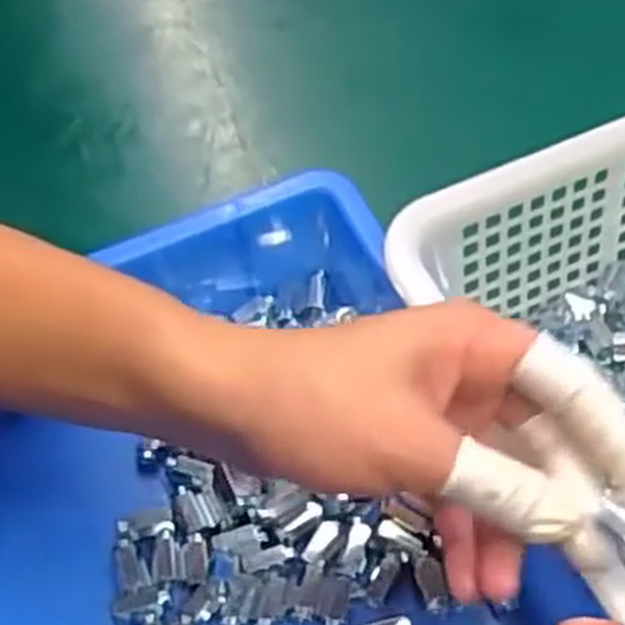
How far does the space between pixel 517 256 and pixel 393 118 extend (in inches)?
6.67

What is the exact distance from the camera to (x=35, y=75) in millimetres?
566

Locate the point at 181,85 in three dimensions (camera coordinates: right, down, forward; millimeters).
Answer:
(-68, -119, 564)

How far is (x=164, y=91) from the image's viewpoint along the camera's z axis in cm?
56.1

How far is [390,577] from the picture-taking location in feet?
1.285

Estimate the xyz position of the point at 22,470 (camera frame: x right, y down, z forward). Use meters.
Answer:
(-0.122, 0.067, 0.431)

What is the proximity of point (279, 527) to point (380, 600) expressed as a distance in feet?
0.164

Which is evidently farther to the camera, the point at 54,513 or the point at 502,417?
the point at 54,513

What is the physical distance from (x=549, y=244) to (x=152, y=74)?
0.249 metres

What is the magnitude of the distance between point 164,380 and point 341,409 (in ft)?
0.186

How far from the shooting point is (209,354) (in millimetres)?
307

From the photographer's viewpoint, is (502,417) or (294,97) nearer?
(502,417)

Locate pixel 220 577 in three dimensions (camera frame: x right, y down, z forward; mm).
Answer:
(-36, 105, 391)

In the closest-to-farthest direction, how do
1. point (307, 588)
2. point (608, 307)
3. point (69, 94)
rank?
point (307, 588) < point (608, 307) < point (69, 94)

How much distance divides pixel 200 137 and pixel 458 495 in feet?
1.033

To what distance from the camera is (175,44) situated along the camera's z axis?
0.577 metres

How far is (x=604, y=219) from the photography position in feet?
1.441

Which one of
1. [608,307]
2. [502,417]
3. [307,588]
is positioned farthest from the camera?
[608,307]

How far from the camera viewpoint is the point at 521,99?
1.923 ft

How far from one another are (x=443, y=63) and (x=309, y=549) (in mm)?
314

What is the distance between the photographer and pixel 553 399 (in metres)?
0.305

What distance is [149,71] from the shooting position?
569 mm
